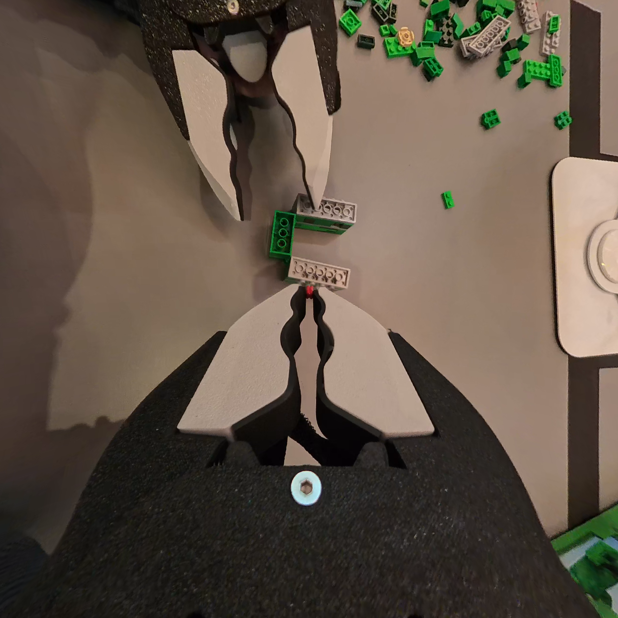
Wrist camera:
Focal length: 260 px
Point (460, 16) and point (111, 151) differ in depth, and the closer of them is point (111, 151).
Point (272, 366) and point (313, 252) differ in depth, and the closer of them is point (272, 366).
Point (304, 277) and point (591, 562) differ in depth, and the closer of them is point (304, 277).
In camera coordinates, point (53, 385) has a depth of 189 millimetres.
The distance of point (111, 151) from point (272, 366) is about 230 millimetres.
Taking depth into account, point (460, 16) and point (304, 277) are 326 millimetres apart.
